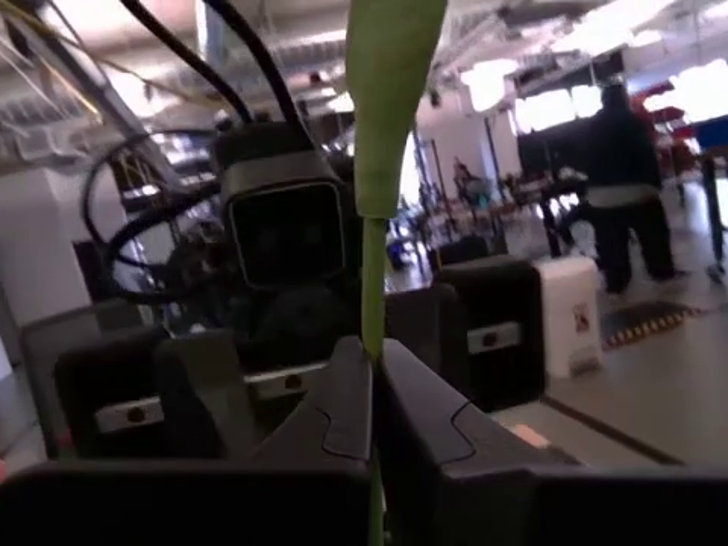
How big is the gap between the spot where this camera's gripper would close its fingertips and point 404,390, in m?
0.030

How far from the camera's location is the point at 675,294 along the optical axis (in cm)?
363.3

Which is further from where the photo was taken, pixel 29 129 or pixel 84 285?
pixel 84 285

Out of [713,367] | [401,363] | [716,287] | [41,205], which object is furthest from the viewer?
[41,205]

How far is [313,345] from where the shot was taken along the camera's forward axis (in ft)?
0.579

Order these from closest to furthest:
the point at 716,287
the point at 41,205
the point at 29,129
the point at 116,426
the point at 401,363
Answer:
1. the point at 401,363
2. the point at 116,426
3. the point at 716,287
4. the point at 29,129
5. the point at 41,205

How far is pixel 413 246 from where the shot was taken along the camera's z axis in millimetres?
5519

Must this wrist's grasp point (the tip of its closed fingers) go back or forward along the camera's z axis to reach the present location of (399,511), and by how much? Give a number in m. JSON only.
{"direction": "back", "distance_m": 0.030}

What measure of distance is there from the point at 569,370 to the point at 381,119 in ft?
9.938

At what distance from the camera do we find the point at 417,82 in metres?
0.087

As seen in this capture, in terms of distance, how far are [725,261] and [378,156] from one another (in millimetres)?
4859

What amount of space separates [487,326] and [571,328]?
2.826 m

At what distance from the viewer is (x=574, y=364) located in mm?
2832

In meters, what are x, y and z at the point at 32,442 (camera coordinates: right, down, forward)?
(-2.366, 1.209, 3.309)

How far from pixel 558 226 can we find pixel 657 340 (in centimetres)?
185.7

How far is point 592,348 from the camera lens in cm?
282.6

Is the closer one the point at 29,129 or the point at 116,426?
the point at 116,426

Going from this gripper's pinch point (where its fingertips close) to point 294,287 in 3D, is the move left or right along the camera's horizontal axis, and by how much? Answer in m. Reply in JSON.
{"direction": "left", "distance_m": 0.028}

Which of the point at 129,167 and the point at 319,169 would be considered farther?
the point at 129,167

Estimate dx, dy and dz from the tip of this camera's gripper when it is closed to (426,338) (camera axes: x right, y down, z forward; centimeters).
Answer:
(1.7, 0.2, 4.4)

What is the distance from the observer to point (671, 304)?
347.2 centimetres

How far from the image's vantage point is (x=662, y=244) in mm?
3876

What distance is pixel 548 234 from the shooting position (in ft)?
15.599

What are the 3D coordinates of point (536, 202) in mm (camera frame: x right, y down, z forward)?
(1565, -645, 4637)

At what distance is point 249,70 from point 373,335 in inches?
163.18

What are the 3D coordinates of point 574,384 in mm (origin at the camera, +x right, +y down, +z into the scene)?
(1109, 593, 2697)

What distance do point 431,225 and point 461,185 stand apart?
1.738 feet
